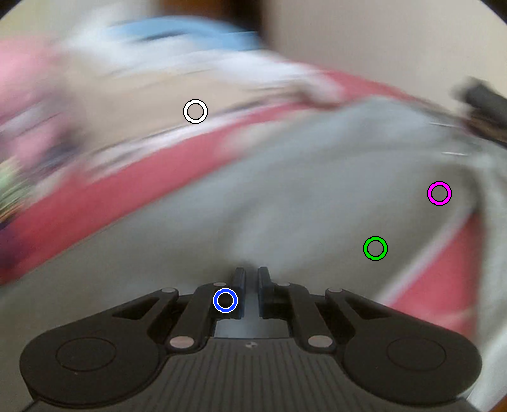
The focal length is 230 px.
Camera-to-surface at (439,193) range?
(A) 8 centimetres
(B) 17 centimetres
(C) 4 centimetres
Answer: B
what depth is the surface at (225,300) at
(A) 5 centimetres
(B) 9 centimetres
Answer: B
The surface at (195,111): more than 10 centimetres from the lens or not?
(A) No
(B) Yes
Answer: B
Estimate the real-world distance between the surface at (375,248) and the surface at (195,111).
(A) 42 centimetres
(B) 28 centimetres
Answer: B
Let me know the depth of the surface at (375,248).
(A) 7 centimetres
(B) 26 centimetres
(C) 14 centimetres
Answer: C
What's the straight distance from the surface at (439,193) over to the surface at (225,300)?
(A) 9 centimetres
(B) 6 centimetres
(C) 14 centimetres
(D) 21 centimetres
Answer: D
